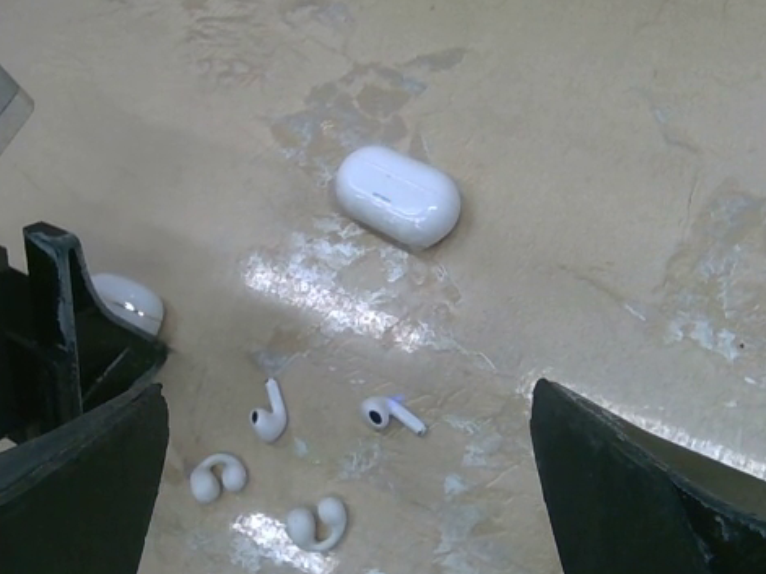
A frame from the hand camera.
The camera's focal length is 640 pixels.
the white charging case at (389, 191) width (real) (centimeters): 3.8
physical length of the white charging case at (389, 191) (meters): 0.065
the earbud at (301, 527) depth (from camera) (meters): 0.291
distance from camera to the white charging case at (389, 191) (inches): 12.2
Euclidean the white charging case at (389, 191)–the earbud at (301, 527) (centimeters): 16.3
